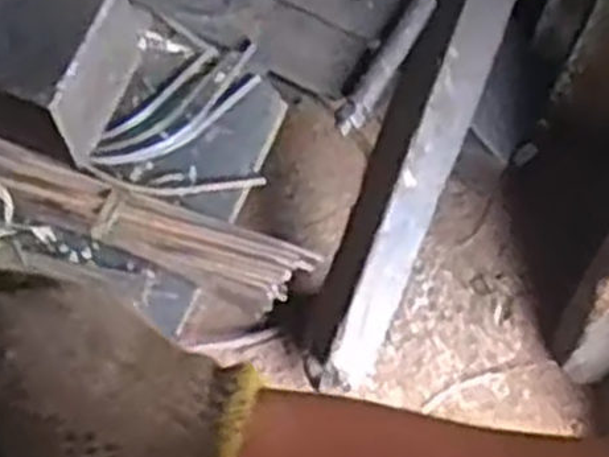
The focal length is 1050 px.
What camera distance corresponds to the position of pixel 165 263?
0.928 meters

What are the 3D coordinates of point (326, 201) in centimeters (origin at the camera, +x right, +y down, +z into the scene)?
(2.9, -3.5, 135.8)

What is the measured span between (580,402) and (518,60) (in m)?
0.444

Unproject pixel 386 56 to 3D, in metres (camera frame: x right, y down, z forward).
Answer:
(0.078, -0.164, 1.009)

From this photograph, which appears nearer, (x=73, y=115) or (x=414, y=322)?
(x=73, y=115)

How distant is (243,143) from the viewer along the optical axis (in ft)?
3.233

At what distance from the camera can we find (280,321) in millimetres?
1343

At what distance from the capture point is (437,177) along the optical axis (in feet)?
3.908

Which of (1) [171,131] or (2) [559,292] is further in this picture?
(2) [559,292]

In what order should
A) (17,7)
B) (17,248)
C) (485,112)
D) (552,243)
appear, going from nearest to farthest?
(17,7) → (17,248) → (485,112) → (552,243)

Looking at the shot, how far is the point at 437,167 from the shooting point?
1.183 m

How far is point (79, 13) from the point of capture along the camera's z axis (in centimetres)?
33.3

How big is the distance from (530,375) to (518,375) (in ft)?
0.049

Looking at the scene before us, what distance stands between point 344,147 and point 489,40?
298 mm

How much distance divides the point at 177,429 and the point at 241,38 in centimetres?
74.4

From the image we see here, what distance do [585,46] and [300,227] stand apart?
41.6 centimetres

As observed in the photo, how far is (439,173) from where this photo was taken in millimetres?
1187

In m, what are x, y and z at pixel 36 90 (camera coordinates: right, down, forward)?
(-0.081, -0.042, 0.325)

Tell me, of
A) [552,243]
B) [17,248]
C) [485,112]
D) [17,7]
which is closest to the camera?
[17,7]

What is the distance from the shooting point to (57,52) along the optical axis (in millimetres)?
329

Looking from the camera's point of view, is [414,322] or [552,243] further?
[552,243]

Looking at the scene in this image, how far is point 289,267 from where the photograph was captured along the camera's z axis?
934 mm

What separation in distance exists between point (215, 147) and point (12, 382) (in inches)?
27.45
